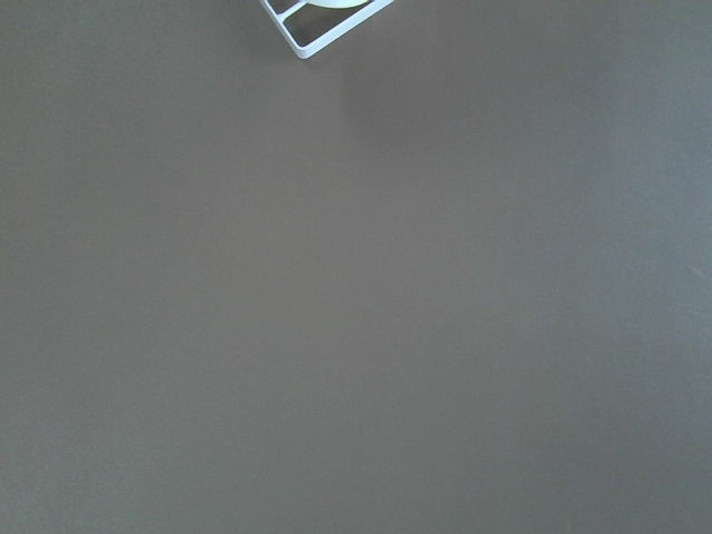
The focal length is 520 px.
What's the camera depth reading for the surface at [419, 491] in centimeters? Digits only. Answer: 32.6
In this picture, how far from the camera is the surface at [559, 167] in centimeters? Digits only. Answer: 32.6
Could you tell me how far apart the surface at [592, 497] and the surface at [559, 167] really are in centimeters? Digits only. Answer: 21.0
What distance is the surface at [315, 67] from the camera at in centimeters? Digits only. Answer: 32.5
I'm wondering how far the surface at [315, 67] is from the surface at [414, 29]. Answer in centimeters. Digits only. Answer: 6.7
